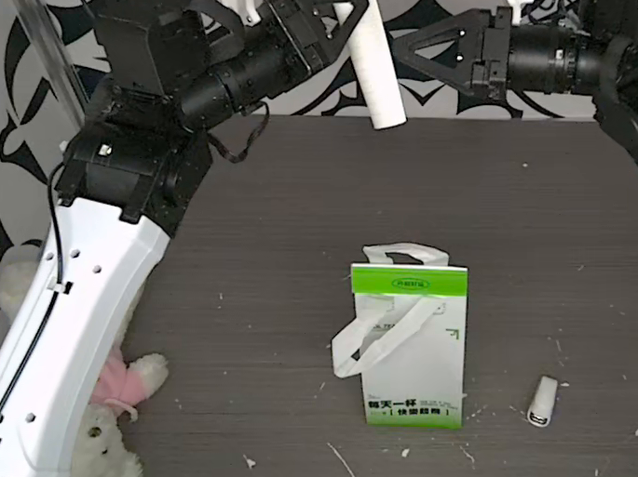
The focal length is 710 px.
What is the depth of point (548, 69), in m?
0.58
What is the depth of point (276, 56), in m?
0.55
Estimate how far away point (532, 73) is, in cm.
58.4
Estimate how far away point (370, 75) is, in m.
0.62
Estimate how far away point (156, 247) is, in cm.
47.8
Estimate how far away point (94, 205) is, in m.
0.46
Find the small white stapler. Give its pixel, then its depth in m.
(541, 409), 0.878 m
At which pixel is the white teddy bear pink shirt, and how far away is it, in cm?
(105, 461), 79.9 cm
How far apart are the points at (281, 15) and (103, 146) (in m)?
0.16
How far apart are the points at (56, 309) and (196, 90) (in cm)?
18.3
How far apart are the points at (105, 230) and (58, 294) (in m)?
0.05
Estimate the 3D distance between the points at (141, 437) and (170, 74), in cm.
58.4
